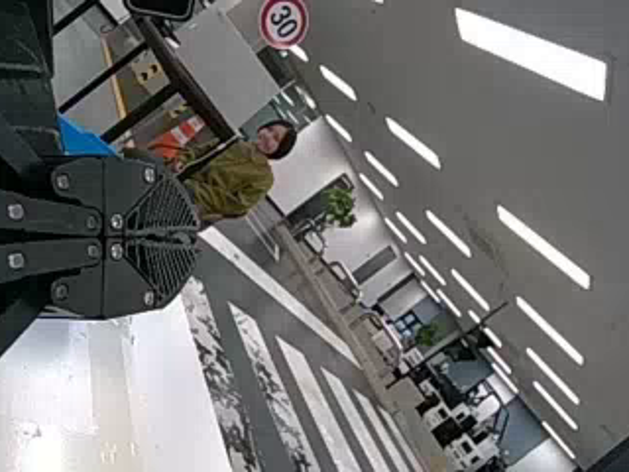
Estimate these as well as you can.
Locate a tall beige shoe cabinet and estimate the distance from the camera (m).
I'd need a view that shows the tall beige shoe cabinet, and this one doesn't.
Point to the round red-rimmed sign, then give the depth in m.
(285, 22), 3.63 m
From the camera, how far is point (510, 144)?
That's 3.71 m.
